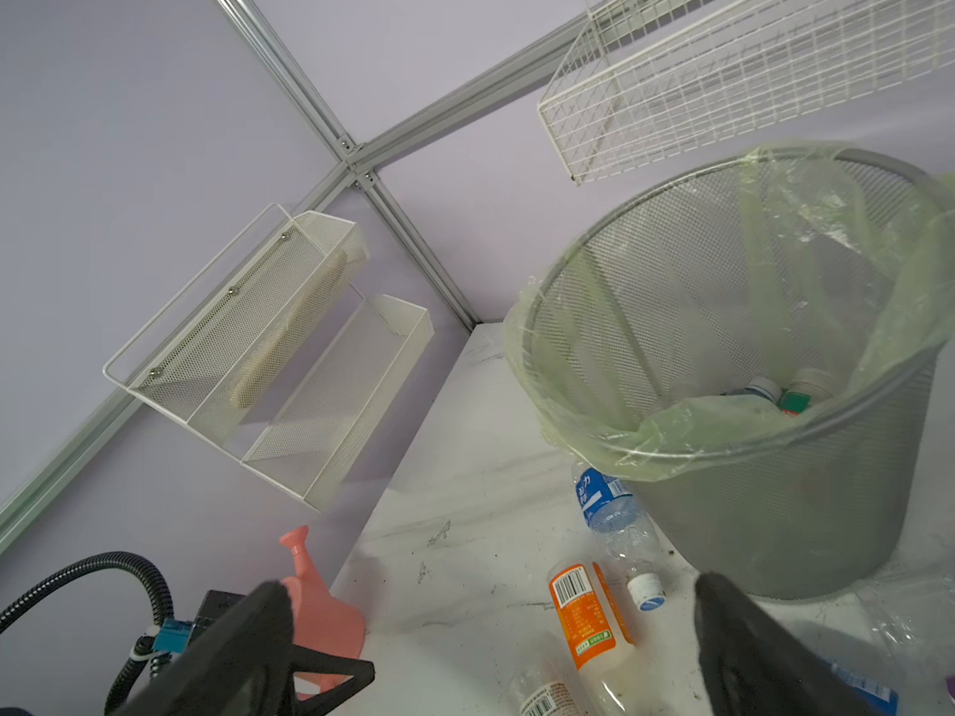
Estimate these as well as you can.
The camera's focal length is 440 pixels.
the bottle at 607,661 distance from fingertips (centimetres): 37.7
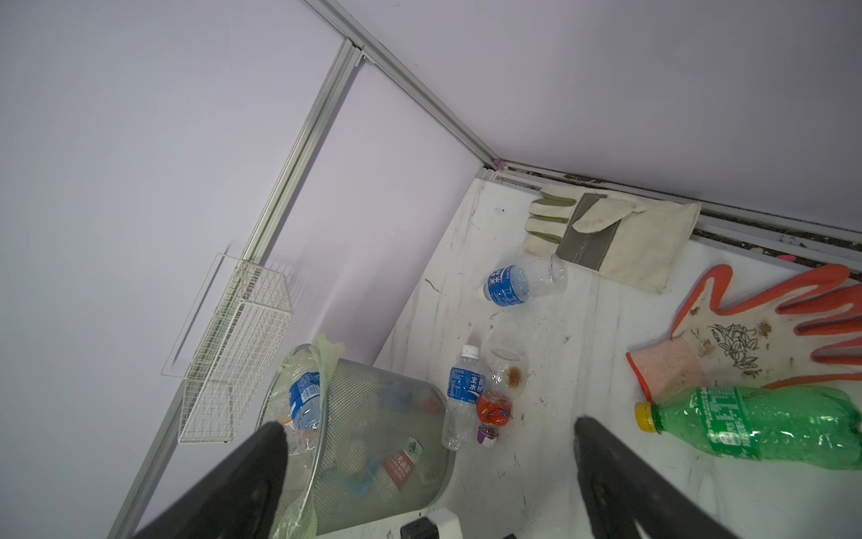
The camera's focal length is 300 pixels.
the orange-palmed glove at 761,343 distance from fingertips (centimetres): 41.2
